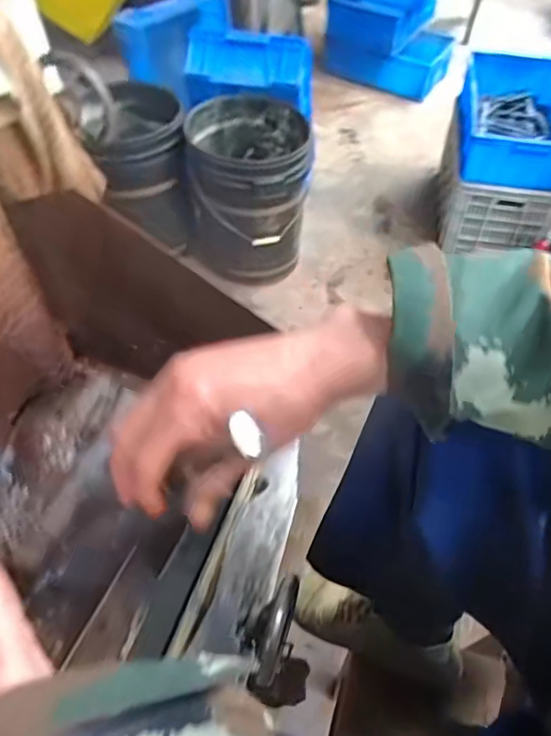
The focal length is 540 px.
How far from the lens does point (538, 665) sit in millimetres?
399

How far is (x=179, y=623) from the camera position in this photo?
42.9 cm

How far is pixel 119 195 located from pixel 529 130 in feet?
4.657

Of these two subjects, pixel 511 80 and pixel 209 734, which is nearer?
pixel 209 734

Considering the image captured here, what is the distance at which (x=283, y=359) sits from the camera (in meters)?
0.305

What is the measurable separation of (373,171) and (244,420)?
2330 millimetres

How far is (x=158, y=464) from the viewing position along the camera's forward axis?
0.966 feet

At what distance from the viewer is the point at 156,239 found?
74.48 inches

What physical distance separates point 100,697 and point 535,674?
0.370 m

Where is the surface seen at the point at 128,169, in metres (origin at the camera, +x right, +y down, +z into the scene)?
(-0.417, -0.555, 1.716)

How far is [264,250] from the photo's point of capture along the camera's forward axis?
1920mm

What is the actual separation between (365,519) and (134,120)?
6.285ft

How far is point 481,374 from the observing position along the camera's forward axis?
0.304m

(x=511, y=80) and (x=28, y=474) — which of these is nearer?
(x=28, y=474)

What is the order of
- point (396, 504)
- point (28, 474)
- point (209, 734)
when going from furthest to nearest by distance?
point (396, 504) > point (28, 474) > point (209, 734)

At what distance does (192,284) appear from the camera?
501 millimetres

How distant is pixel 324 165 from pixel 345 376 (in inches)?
89.11

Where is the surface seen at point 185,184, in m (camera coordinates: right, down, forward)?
(-0.268, -0.544, 1.802)

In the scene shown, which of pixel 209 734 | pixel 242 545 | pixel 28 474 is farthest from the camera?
pixel 242 545

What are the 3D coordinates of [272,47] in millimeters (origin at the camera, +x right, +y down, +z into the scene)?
(0, -948, 1826)

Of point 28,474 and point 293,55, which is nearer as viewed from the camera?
point 28,474

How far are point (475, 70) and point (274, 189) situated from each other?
92.1 centimetres

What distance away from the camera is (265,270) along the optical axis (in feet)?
6.466
